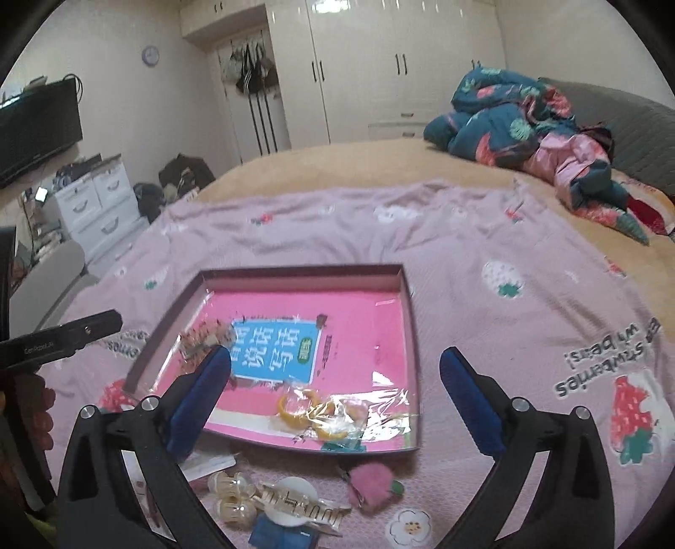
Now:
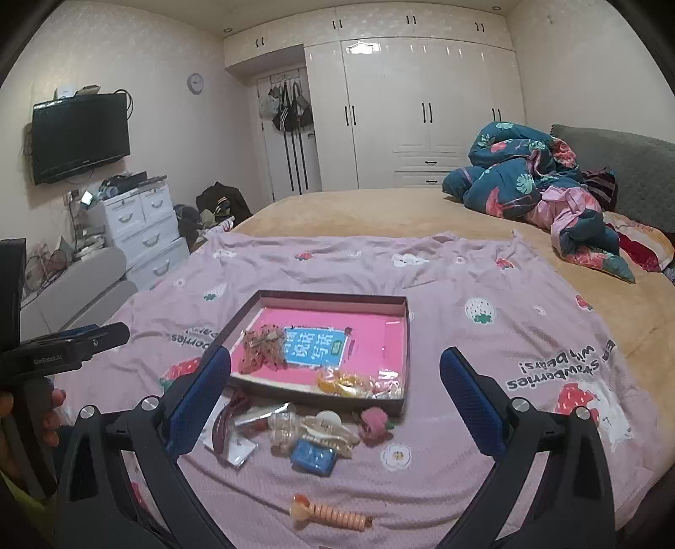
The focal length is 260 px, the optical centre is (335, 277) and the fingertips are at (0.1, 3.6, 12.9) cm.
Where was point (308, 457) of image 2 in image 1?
[275, 542]
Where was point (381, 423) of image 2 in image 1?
[383, 492]
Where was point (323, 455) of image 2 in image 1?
[295, 541]
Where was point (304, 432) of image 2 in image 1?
[261, 509]
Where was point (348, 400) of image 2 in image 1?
[326, 455]
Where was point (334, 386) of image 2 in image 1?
[305, 420]
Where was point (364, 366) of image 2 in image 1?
[349, 378]
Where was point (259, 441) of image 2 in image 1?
[207, 506]
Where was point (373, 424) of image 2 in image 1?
[370, 495]
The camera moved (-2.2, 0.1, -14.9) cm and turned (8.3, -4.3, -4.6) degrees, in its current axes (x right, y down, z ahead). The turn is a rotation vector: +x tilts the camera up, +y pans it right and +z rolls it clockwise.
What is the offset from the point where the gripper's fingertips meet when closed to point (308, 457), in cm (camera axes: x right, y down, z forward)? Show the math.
Same point in image 1: (275, 542)
Lens distortion: too large to triangulate
Estimated depth: about 22.6 cm
Right of the camera: about -2.8 cm
Down from the camera: about 19.0 cm
From the fingertips = (right, down, depth) - fingertips = (-2.8, 19.0, 22.6) - (0.1, 3.6, 12.9) = (-2.9, 15.4, 9.7) cm
If I closed now, would that point be between the fingertips? no
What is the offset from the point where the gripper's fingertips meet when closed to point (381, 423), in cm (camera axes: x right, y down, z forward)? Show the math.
Same point in image 1: (383, 492)
Lens distortion: too large to triangulate
Estimated depth: about 25.2 cm
Right of the camera: about 5.1 cm
Down from the camera: about 16.2 cm
From the fingertips = (right, down, depth) - fingertips = (5.1, 16.2, 25.2) - (0.1, 3.6, 12.9) = (5.0, 12.6, 12.3) cm
If I closed now, would that point be between the fingertips? no
